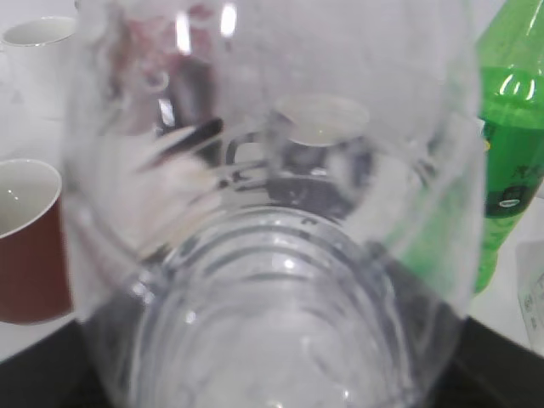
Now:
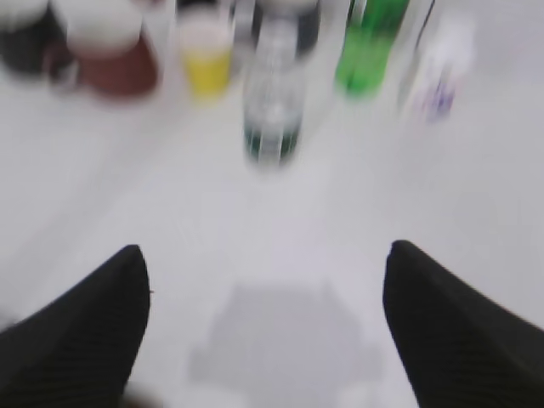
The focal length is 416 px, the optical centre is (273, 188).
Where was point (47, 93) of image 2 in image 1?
out of view
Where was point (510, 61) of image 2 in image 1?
out of view
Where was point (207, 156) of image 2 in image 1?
out of view
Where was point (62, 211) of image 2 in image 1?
out of view
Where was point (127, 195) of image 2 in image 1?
out of view
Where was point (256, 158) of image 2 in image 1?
out of view
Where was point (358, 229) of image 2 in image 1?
out of view
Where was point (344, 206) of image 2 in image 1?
out of view
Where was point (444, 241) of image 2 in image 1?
out of view
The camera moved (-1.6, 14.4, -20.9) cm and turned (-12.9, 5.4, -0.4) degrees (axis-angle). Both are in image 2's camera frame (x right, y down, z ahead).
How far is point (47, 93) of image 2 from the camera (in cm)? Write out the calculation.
Match in image 1: out of view, so can't triangulate
Depth by eye ≈ 47.1 cm
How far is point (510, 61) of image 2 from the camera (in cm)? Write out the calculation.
Match in image 1: out of view, so can't triangulate
Depth by eye ≈ 49.1 cm
